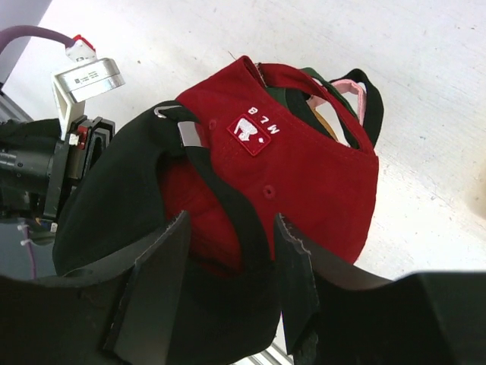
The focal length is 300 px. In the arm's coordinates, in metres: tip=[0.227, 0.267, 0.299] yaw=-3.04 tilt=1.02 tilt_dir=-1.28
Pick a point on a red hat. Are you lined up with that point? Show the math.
Red hat: pixel (294, 172)
Spot straight below the gripper: (244, 219)
Gap right in the picture ≈ 0.026 m
Gap up in the picture ≈ 0.030 m
Picture right, in the arm's axes = (cos(yaw), sin(yaw)) = (cos(-3.04), sin(-3.04)) = (-0.995, -0.101)
Picture up, in the arm's axes = (-sin(yaw), cos(yaw)) = (0.101, -0.995)
Move = gap right × picture right + gap up × picture up = 0.026 × (-0.995, -0.101) + 0.030 × (0.101, -0.995) = (-0.023, -0.032) m
New position = tip + move = (0.227, 0.267) + (-0.023, -0.032) = (0.204, 0.235) m
Distance to move = √((-0.023)² + (-0.032)²) = 0.039 m
Lined up (within 0.02 m)? 0.039 ≥ 0.02, so no
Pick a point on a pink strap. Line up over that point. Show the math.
Pink strap: pixel (345, 85)
Spot straight below the gripper: (244, 219)
Gap right in the picture ≈ 0.060 m
Gap up in the picture ≈ 0.101 m
Picture right, in the arm's axes = (cos(yaw), sin(yaw)) = (cos(-3.04), sin(-3.04)) = (-0.995, -0.101)
Picture up, in the arm's axes = (-sin(yaw), cos(yaw)) = (0.101, -0.995)
Move = gap right × picture right + gap up × picture up = 0.060 × (-0.995, -0.101) + 0.101 × (0.101, -0.995) = (-0.049, -0.107) m
New position = tip + move = (0.227, 0.267) + (-0.049, -0.107) = (0.178, 0.160) m
Distance to move = √((-0.049)² + (-0.107)²) = 0.118 m
Lined up before the move (within 0.02 m)? 0.118 ≥ 0.02, so no
